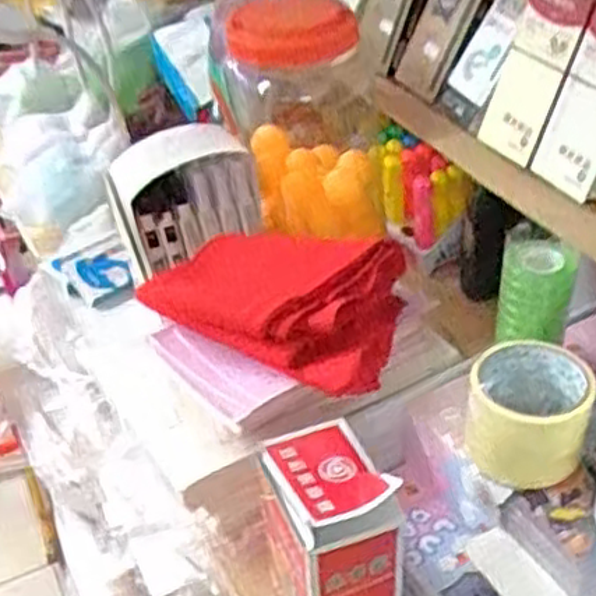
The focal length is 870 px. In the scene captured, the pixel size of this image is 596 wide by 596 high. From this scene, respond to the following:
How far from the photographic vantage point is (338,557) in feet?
1.650

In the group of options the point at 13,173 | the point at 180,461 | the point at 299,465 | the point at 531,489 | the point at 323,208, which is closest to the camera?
the point at 299,465

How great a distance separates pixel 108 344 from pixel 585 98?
47.2 centimetres

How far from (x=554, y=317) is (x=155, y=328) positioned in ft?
1.073

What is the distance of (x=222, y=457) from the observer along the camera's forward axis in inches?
25.92

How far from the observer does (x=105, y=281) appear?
925 millimetres

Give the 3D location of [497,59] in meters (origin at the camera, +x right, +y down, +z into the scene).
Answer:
(0.187, -0.223, 0.809)

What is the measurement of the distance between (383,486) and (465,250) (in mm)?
540

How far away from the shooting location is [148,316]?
30.27 inches

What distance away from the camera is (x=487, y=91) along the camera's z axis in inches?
32.22

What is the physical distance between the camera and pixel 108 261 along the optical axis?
3.039ft

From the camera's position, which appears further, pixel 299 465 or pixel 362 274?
pixel 362 274

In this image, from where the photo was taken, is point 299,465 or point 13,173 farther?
point 13,173

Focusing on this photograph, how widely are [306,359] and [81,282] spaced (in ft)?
1.162

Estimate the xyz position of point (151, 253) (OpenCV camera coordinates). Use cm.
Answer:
(-13.8, -4.1, 86.4)

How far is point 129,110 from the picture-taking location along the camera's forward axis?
1.299 m

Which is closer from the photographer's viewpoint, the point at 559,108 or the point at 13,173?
the point at 559,108

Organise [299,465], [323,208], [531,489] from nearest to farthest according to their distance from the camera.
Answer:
1. [299,465]
2. [531,489]
3. [323,208]

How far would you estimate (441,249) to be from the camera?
99.6 cm

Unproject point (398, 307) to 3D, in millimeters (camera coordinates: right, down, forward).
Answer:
(83, 8, 714)

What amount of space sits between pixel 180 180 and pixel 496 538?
0.426 meters

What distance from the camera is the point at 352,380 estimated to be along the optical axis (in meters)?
0.664

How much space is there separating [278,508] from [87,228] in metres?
0.597
